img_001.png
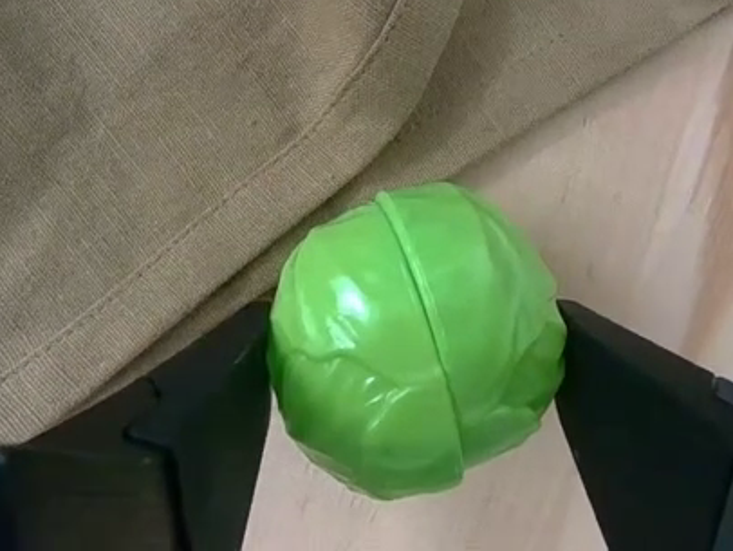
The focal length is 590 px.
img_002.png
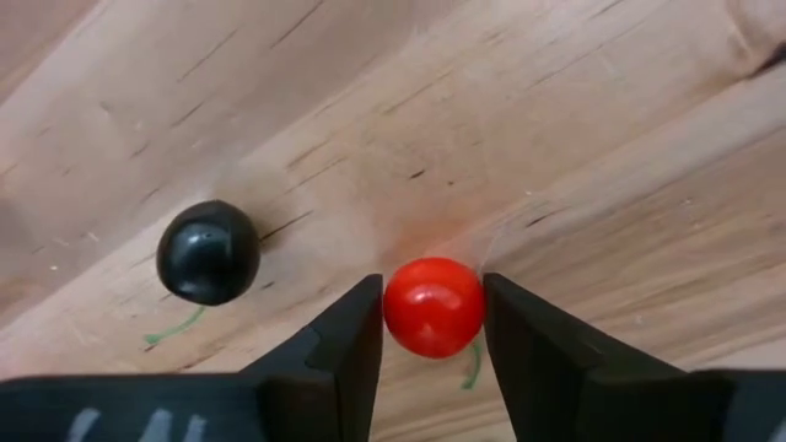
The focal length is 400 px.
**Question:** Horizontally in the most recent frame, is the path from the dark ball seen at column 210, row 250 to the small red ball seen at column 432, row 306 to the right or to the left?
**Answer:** Right

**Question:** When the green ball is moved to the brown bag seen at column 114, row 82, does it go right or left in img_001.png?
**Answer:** Left

